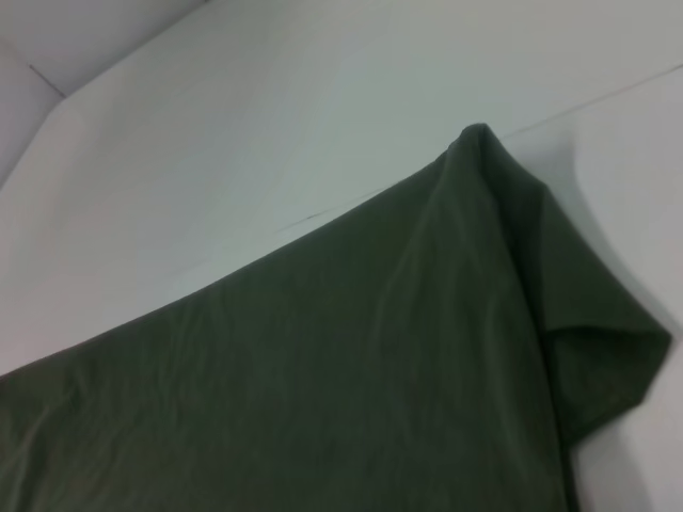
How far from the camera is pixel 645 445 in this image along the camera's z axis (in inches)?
9.45

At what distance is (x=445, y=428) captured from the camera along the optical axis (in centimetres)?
28.7

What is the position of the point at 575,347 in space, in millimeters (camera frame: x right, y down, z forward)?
(96, 37, 275)

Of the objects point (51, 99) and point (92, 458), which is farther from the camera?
point (51, 99)

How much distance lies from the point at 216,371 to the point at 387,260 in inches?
5.21

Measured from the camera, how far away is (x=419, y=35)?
54.5cm

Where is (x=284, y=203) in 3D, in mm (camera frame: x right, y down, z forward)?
(-49, -44, 505)

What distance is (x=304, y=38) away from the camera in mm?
696

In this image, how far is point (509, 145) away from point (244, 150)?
0.971 ft

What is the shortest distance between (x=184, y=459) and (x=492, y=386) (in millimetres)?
193

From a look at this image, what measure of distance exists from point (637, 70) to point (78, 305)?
19.84 inches

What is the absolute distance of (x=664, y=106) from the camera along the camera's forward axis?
33.6 cm

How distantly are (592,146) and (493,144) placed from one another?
0.052m

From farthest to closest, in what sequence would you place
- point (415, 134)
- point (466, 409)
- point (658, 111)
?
point (415, 134) → point (658, 111) → point (466, 409)

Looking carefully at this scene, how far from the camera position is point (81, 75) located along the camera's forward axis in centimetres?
117.6

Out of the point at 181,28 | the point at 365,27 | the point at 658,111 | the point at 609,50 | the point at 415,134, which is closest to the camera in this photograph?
the point at 658,111

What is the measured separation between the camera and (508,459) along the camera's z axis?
26.3 centimetres

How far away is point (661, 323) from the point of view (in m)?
0.265

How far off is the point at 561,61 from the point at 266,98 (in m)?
0.331

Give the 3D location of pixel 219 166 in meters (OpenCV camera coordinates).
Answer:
(-0.122, -0.088, 0.619)

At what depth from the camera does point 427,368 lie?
311mm

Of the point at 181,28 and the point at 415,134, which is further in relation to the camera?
the point at 181,28
